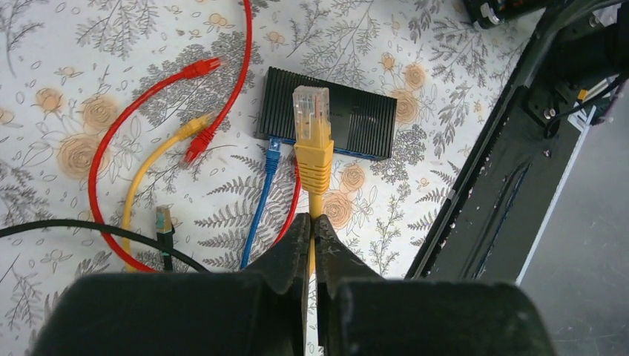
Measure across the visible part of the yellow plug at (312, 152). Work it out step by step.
Real span: about 1.4 cm
Endpoints: (295, 153), (332, 152)
Apparent span = sqrt((332 - 295)^2 + (153 - 152)^2) = 37 px
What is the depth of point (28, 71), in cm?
26.8
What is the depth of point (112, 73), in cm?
28.7
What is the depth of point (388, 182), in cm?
36.3
